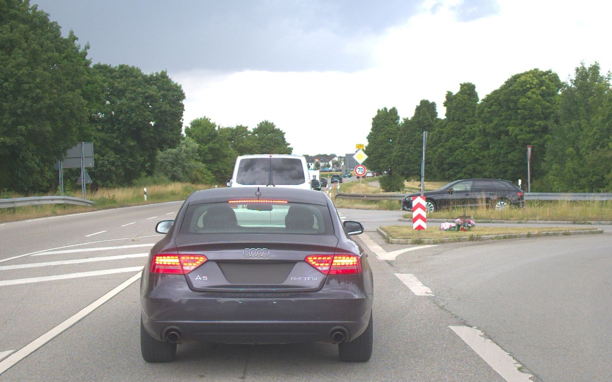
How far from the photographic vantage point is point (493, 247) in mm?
23284

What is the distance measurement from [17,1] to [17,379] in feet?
157

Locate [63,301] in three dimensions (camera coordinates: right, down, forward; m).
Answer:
(-2.90, 1.31, 13.35)

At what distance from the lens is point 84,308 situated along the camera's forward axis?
12619 mm

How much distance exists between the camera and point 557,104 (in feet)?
251

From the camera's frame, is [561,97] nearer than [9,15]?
No

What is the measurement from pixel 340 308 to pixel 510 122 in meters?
72.1

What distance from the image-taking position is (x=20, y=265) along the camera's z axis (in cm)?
1827

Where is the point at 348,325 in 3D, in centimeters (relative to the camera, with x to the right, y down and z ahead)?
(30, 94, 788)

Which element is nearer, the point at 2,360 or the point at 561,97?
the point at 2,360

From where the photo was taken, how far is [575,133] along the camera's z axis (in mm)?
70311

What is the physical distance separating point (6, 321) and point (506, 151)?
6925cm

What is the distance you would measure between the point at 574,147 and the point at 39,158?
3267 cm

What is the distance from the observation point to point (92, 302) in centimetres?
1321

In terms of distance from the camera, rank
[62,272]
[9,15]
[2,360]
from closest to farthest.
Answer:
[2,360], [62,272], [9,15]

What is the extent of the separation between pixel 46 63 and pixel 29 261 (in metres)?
32.7

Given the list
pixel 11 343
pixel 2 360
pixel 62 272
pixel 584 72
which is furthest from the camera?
pixel 584 72

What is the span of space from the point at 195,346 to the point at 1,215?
29026 mm

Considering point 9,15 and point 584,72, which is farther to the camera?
point 584,72

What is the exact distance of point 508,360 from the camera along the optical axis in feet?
30.2

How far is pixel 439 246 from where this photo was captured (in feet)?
77.4

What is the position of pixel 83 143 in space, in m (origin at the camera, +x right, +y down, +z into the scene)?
(-10.64, -2.24, 53.41)

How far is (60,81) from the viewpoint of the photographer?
50.4 metres
